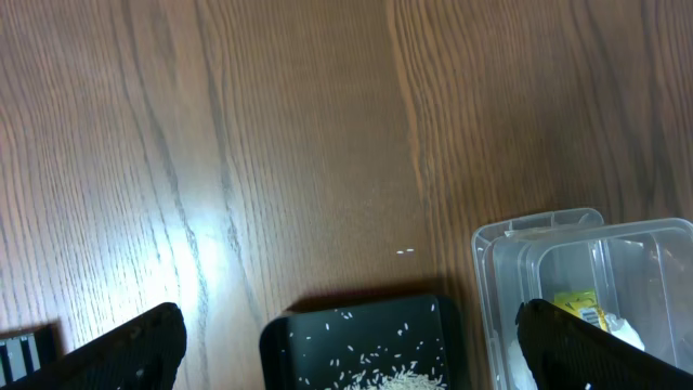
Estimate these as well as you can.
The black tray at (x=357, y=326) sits 36 centimeters from the camera.
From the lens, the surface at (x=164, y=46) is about 36 centimeters away.
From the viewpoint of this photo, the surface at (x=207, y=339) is 36 centimeters away.
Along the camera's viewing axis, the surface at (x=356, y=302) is 36 centimeters out.
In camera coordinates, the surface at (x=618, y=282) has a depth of 37 centimeters.
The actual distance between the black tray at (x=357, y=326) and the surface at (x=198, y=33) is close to 34 centimeters.
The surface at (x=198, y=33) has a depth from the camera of 36 centimeters.
